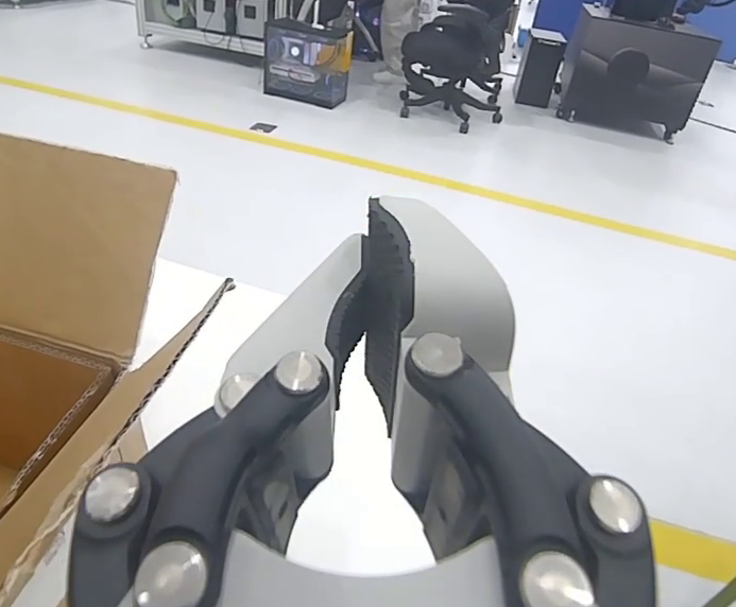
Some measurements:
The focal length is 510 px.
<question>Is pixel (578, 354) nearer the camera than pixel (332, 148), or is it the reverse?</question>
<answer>pixel (578, 354)</answer>
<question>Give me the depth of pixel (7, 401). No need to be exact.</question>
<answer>0.4 m</answer>
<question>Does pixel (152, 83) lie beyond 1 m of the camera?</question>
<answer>yep</answer>
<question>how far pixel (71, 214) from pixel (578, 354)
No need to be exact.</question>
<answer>1.5 m</answer>
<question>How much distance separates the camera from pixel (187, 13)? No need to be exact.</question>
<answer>3.2 m</answer>
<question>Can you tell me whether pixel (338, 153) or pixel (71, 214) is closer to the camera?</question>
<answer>pixel (71, 214)</answer>
